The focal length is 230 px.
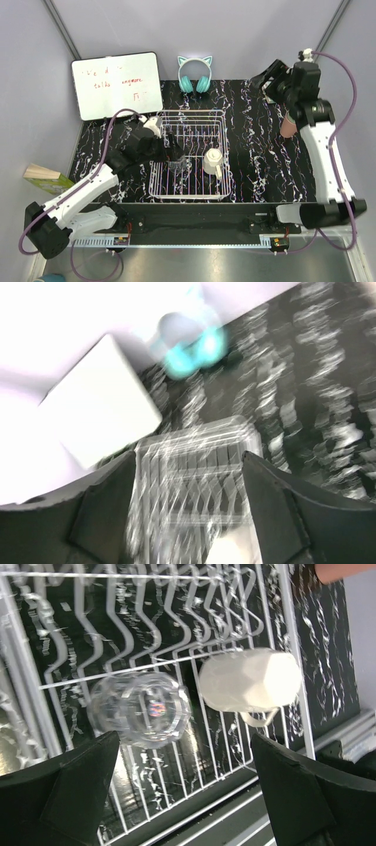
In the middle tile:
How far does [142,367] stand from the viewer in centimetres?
80.2

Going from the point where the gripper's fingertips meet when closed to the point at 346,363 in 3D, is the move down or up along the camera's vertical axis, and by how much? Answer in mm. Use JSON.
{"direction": "up", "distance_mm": 135}

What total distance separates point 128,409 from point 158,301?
0.304m

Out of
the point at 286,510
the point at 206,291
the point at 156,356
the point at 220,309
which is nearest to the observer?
the point at 286,510

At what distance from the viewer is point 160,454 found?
2.265 ft

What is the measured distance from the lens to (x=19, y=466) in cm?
75.3

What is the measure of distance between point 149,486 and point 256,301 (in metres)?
0.583

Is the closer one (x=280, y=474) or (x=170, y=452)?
(x=280, y=474)

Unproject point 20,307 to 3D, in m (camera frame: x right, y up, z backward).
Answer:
(-0.379, 0.263, -0.508)

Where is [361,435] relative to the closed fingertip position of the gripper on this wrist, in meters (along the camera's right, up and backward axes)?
(0.297, 0.002, -0.243)

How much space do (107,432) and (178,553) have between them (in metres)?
0.427

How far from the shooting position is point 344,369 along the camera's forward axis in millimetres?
425

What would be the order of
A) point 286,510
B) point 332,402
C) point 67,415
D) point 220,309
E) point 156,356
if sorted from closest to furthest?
point 286,510
point 332,402
point 220,309
point 156,356
point 67,415

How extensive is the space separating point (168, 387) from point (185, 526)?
0.405 meters

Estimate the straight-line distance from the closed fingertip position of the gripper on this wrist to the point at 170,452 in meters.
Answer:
0.522

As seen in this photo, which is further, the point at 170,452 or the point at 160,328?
the point at 170,452

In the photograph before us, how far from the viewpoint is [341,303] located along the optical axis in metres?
0.448

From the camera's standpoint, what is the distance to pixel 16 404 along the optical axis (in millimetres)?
792

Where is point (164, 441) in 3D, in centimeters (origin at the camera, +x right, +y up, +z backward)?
(-7.6, -4.7, -68.7)

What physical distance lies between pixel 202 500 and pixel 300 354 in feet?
1.315

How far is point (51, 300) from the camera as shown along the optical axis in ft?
1.628

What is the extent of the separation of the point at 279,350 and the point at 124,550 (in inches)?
28.66

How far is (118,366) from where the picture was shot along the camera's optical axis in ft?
2.109

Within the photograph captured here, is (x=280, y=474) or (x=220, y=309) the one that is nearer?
(x=280, y=474)

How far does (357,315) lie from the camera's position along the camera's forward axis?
16.77 inches

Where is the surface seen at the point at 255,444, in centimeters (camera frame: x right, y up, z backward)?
(14.5, -4.3, -50.8)

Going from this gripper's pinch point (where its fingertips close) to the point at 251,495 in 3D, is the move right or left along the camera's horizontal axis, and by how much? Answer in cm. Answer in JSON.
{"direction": "right", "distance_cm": 3.6}
